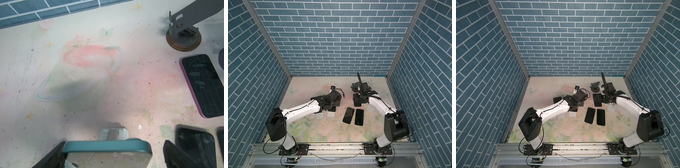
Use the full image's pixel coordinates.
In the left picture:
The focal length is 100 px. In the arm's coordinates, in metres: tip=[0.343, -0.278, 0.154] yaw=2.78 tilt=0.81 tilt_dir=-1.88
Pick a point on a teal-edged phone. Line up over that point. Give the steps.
Teal-edged phone: pixel (107, 147)
Where the gripper would land: (113, 145)
Offset right in the picture ≈ -0.003 m
Offset up in the picture ≈ 0.003 m
Picture right, in the arm's axes = (cos(yaw), sin(yaw)) = (cos(2.78), sin(2.78)) = (-0.935, 0.354)
Picture up, in the arm's axes = (-sin(yaw), cos(yaw)) = (-0.354, -0.935)
Move = offset right * picture right + offset up * picture up = -0.003 * (-0.935, 0.354) + 0.003 * (-0.354, -0.935) = (0.002, -0.004) m
Target = tip + move = (0.343, -0.278) + (0.002, -0.004) = (0.345, -0.282) m
Distance to move = sqrt(0.002^2 + (-0.004)^2) = 0.004 m
Lined up to begin with (within 0.02 m)? 0.004 < 0.02, so yes
